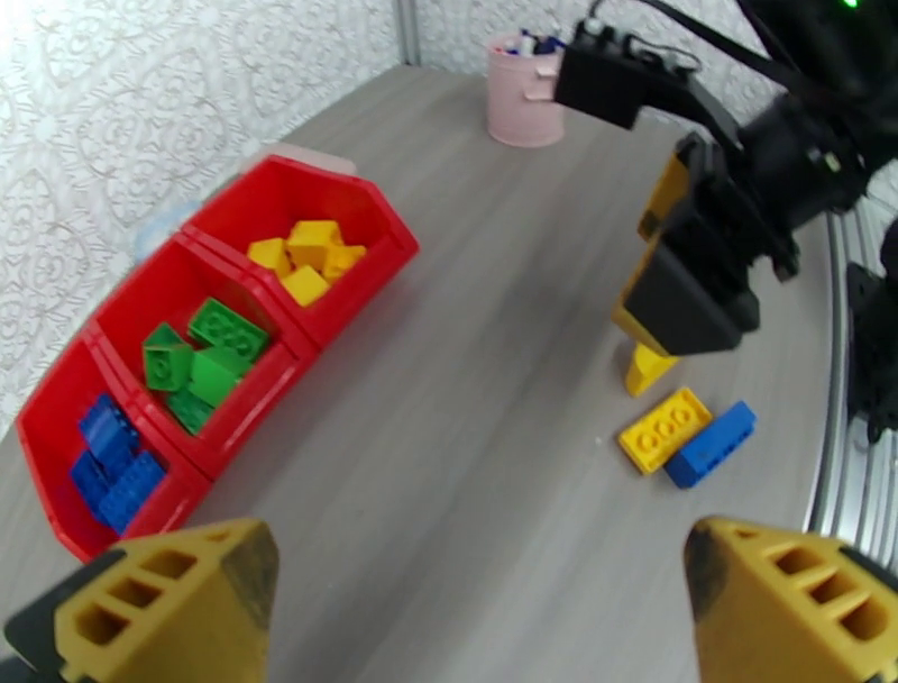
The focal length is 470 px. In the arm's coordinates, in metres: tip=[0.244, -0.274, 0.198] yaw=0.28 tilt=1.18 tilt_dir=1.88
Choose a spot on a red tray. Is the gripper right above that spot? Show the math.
Red tray: at (282, 193)
Spot straight below the gripper: (492, 619)
Offset right in the picture ≈ -0.195 m
Offset up in the picture ≈ 0.354 m
Picture right, in the arm's axes = (cos(yaw), sin(yaw)) = (cos(0.28), sin(0.28)) = (0.961, 0.276)
Picture up, in the arm's axes = (-sin(yaw), cos(yaw)) = (-0.276, 0.961)
Move = offset right · picture right + offset up · picture up = -0.195 · (0.961, 0.276) + 0.354 · (-0.276, 0.961) = (-0.285, 0.286) m
Goal = tip + move = (0.244, -0.274) + (-0.285, 0.286) = (-0.041, 0.012) m
Distance to move = √((-0.285)² + 0.286²) = 0.404 m
Lined up (within 0.02 m)? 0.404 ≥ 0.02, so no
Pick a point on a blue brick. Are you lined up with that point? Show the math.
Blue brick: at (724, 435)
Spot straight below the gripper: (492, 619)
Offset right in the picture ≈ 0.152 m
Offset up in the picture ≈ 0.096 m
Picture right, in the arm's axes = (cos(yaw), sin(yaw)) = (cos(0.28), sin(0.28)) = (0.961, 0.276)
Picture up, in the arm's axes = (-sin(yaw), cos(yaw)) = (-0.276, 0.961)
Move = offset right · picture right + offset up · picture up = 0.152 · (0.961, 0.276) + 0.096 · (-0.276, 0.961) = (0.120, 0.134) m
Goal = tip + move = (0.244, -0.274) + (0.120, 0.134) = (0.364, -0.140) m
Distance to move = √(0.120² + 0.134²) = 0.180 m
Lined up (within 0.02 m)? 0.180 ≥ 0.02, so no
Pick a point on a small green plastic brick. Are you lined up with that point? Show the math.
Small green plastic brick: at (217, 326)
Spot straight below the gripper: (492, 619)
Offset right in the picture ≈ -0.209 m
Offset up in the picture ≈ 0.192 m
Picture right, in the arm's axes = (cos(yaw), sin(yaw)) = (cos(0.28), sin(0.28)) = (0.961, 0.276)
Picture up, in the arm's axes = (-sin(yaw), cos(yaw)) = (-0.276, 0.961)
Move = offset right · picture right + offset up · picture up = -0.209 · (0.961, 0.276) + 0.192 · (-0.276, 0.961) = (-0.254, 0.127) m
Goal = tip + move = (0.244, -0.274) + (-0.254, 0.127) = (-0.010, -0.147) m
Distance to move = √((-0.254)² + 0.127²) = 0.284 m
Lined up (within 0.02 m)? 0.284 ≥ 0.02, so no
